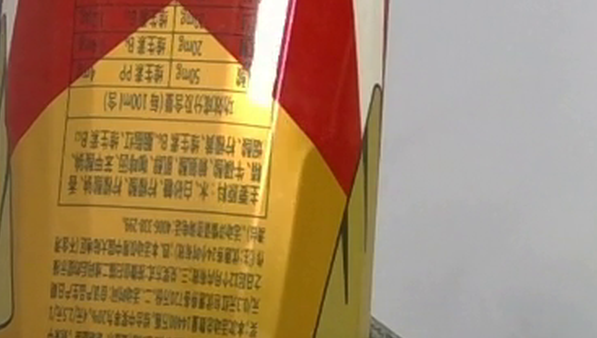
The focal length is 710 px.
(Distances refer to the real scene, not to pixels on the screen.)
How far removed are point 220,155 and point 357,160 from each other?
0.021m

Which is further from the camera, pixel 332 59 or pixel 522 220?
pixel 522 220

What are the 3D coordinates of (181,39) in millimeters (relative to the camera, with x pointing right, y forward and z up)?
(-16, 94, 17)

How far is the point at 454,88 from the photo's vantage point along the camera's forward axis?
59.5 centimetres

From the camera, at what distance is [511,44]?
1.914 feet

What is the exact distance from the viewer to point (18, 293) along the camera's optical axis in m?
0.091

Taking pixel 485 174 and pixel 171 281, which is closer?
pixel 171 281

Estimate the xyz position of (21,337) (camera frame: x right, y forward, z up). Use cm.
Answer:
(-3.8, 9.0, -2.3)

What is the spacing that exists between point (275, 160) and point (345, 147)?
0.039ft

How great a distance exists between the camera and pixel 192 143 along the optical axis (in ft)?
0.304

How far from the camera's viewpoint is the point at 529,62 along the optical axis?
59.0 cm

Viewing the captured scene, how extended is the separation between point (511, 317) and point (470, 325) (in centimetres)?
3.7

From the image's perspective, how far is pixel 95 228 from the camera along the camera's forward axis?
9.0 cm

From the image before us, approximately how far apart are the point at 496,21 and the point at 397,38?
74 mm

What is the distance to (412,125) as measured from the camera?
0.606 meters

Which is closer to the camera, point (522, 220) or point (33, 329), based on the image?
point (33, 329)

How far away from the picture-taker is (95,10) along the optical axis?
0.094 metres

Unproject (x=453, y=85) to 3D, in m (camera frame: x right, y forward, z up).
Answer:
(0.120, 0.595, 0.065)

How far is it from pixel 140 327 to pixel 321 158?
0.034 m

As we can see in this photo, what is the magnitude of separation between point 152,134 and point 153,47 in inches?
0.45

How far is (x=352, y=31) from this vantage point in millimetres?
104
